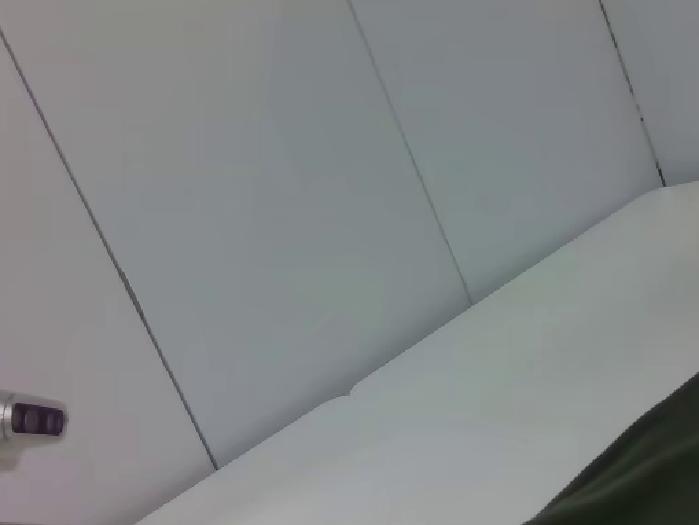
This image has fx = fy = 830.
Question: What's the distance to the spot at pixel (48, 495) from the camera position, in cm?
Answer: 80.1

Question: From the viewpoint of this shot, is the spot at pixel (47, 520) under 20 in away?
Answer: no

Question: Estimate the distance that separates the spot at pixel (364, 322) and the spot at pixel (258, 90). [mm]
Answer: 294

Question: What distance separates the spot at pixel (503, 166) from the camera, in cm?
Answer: 109.3

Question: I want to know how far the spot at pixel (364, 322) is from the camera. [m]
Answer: 0.986

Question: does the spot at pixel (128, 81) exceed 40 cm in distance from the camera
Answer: yes

